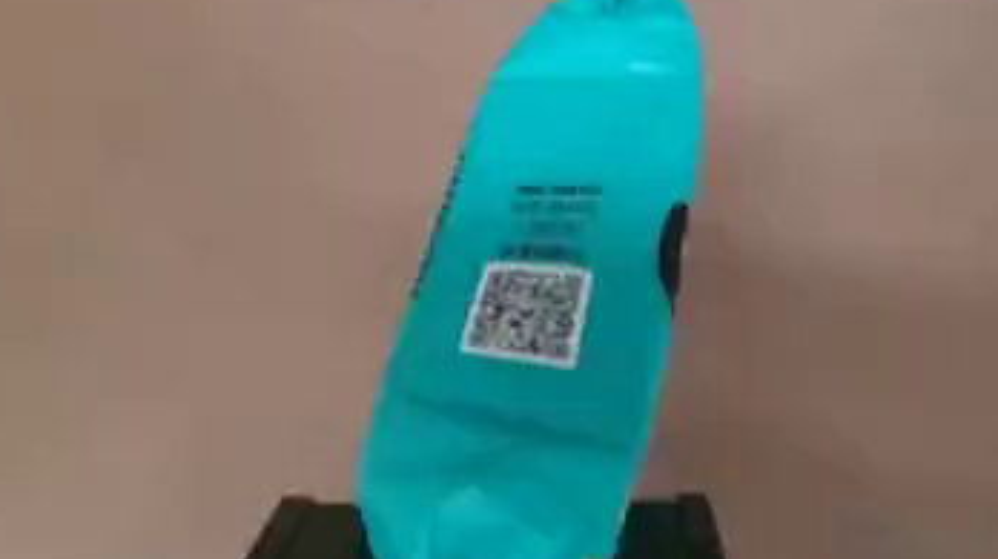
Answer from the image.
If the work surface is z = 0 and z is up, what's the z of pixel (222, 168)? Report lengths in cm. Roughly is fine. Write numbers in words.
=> zero centimetres
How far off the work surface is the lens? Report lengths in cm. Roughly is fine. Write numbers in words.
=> thirty-two centimetres
